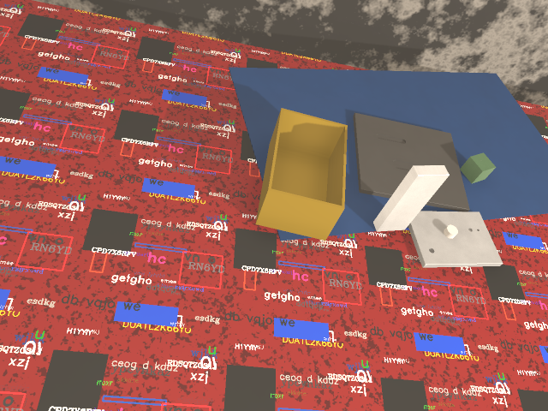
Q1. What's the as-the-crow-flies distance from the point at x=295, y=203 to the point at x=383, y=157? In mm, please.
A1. About 260mm.

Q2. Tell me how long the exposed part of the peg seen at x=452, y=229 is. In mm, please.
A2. About 11mm.

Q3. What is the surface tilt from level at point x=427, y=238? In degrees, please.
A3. About 0°.

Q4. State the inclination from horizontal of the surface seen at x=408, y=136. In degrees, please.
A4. About 2°.

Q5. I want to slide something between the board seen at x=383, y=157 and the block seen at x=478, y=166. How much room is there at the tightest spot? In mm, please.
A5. About 7mm.

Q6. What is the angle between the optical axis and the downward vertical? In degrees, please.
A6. About 38°.

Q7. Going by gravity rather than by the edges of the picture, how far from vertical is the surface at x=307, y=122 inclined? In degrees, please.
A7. About 1°.

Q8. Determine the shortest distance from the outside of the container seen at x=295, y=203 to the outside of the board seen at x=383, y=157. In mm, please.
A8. About 48mm.

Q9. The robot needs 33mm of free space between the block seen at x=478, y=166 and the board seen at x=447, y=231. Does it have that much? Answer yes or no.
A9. Yes.

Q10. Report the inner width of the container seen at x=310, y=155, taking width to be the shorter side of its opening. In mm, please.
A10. About 101mm.

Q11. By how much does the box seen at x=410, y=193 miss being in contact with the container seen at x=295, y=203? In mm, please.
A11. About 77mm.

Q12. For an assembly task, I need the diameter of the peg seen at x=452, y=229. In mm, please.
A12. About 19mm.

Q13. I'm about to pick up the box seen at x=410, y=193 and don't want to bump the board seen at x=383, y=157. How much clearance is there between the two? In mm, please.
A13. About 44mm.

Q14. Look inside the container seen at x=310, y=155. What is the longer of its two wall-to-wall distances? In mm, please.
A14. About 161mm.

